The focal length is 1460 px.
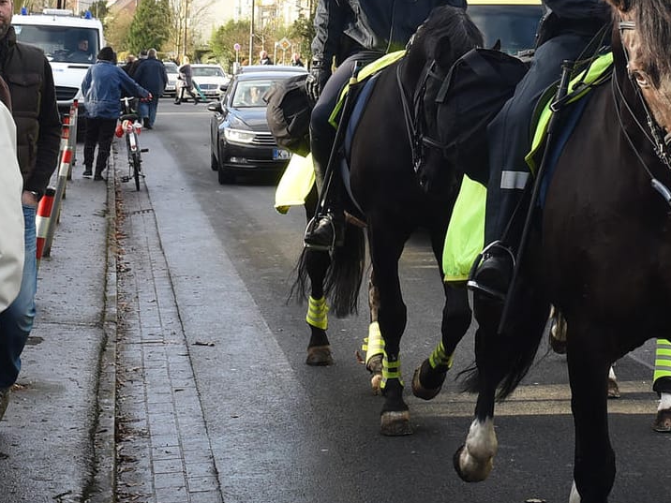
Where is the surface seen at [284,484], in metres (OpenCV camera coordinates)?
(-0.23, 1.04, 6.55)

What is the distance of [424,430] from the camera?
748cm

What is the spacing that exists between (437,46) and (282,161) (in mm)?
16157

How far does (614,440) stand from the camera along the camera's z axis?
23.7 feet

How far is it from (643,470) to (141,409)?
2.80m

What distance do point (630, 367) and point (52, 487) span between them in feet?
13.5

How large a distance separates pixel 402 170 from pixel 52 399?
2.24m

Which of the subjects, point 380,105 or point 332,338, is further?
point 332,338

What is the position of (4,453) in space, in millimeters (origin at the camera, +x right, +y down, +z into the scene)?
(-1522, 929, 6799)

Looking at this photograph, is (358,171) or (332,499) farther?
(358,171)

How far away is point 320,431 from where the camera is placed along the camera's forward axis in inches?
295

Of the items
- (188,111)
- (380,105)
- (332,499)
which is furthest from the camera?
(188,111)

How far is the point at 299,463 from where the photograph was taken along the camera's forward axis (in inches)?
272

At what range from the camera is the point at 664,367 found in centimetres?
753

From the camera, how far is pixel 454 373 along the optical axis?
8940mm

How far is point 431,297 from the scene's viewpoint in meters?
11.7

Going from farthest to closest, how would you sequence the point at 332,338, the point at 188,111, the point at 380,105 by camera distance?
the point at 188,111
the point at 332,338
the point at 380,105

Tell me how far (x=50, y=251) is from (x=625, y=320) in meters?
9.82

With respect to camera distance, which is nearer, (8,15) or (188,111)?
(8,15)

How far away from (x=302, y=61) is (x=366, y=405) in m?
65.0

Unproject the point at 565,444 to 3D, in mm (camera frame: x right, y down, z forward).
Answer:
(1124, 942, 7159)

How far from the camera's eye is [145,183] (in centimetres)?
2262

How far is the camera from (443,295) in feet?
39.2
